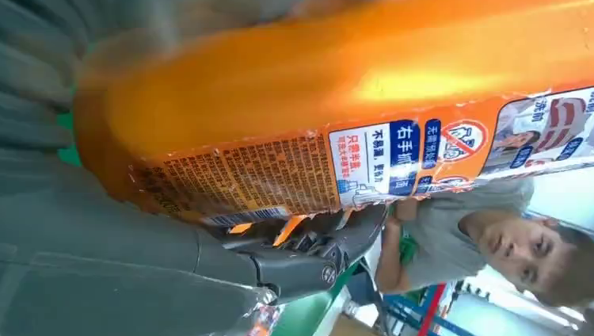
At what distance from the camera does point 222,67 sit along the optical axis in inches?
3.67

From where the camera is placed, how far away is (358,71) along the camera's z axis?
0.293 feet

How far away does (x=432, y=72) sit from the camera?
3.48 inches

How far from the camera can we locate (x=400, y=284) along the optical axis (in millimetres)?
974

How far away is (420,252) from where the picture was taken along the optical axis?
922mm

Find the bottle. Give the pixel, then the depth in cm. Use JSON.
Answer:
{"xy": [365, 81], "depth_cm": 9.0}

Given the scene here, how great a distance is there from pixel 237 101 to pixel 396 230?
3.077ft

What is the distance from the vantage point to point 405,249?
0.964 m

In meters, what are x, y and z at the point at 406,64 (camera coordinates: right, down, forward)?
(0.028, -0.027, 0.088)

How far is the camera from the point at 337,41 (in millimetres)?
89

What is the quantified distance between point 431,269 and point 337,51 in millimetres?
932

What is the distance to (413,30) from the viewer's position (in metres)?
0.087

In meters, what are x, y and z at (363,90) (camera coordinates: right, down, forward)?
(0.017, -0.020, 0.090)
